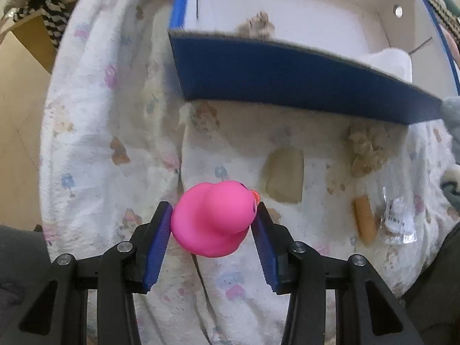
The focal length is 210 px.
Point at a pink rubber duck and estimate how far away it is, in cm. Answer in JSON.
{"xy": [214, 219], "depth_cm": 9.7}
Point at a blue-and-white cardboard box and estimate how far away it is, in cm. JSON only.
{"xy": [282, 78], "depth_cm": 14.0}
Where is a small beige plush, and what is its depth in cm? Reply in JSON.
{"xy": [256, 25], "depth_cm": 20.4}
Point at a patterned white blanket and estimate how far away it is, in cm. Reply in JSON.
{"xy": [93, 158], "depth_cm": 15.7}
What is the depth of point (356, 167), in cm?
18.3
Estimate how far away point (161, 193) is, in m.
0.167
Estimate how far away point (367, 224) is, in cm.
16.1
